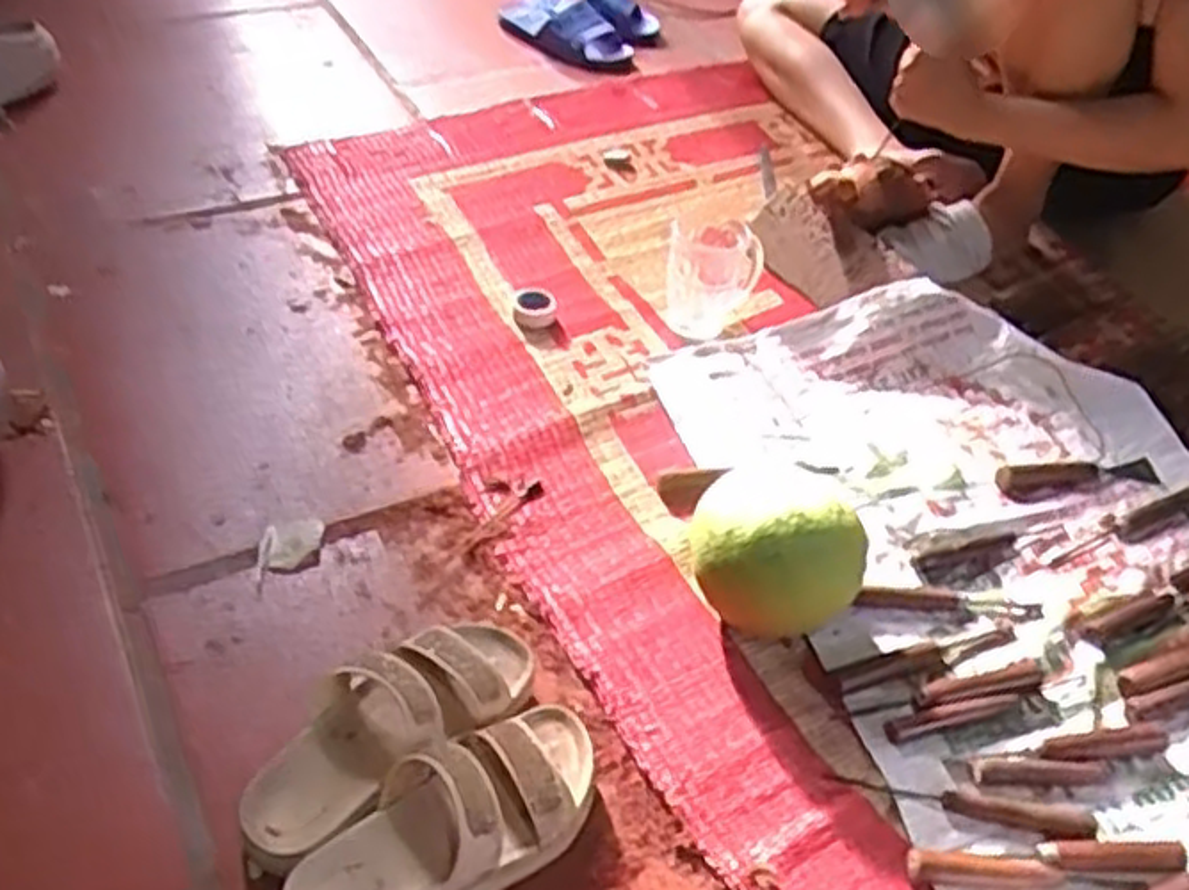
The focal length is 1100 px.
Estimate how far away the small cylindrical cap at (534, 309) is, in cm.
117.4
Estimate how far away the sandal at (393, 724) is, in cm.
76.7
